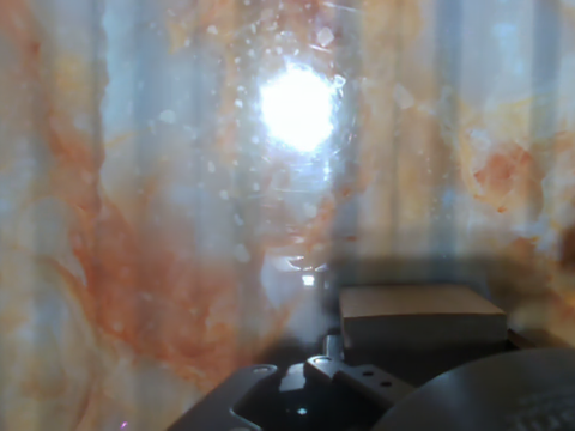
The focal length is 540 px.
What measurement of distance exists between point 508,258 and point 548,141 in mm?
57

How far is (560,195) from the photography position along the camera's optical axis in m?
0.24

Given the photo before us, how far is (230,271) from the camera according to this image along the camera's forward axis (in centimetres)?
25.3

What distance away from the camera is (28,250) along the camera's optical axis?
256mm

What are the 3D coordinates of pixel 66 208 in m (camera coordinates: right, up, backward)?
(-0.100, 0.003, -0.254)

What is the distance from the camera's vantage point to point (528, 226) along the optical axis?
0.25 metres

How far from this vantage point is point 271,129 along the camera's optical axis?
248 millimetres

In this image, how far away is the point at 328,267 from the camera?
0.25 meters

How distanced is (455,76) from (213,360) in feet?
0.57

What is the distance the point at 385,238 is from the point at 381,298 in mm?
55

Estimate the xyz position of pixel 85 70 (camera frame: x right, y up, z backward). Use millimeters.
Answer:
(-90, 65, -250)

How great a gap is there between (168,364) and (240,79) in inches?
5.32

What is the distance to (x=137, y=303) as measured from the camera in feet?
0.84

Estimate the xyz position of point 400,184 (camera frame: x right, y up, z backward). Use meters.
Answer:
(0.052, 0.014, -0.247)

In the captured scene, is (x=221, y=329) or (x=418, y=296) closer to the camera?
(x=418, y=296)

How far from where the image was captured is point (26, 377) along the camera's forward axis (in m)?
0.26

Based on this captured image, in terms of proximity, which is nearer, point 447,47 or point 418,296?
point 418,296

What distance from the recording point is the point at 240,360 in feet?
0.84

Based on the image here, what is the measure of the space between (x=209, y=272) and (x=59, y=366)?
0.08 m

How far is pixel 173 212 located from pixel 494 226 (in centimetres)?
14.9

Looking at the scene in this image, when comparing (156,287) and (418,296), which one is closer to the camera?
(418,296)
